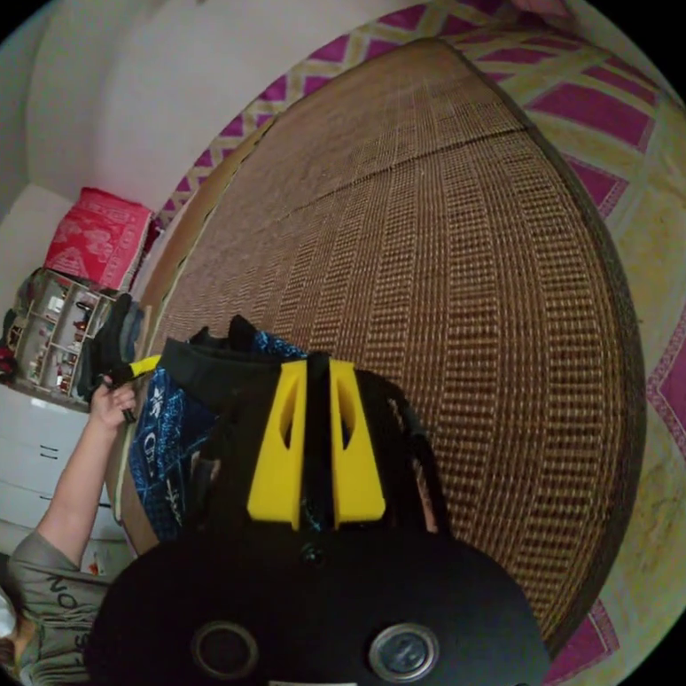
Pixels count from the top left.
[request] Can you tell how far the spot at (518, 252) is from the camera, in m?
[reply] About 0.162m
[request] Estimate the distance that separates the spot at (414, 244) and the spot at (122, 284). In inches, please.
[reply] About 123.6in
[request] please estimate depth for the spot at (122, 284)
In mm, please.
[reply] About 2068mm
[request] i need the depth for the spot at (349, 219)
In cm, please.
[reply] About 29.3cm
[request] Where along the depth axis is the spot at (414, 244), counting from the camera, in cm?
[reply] About 22.0cm
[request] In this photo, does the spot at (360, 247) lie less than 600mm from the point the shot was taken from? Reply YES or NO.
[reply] YES
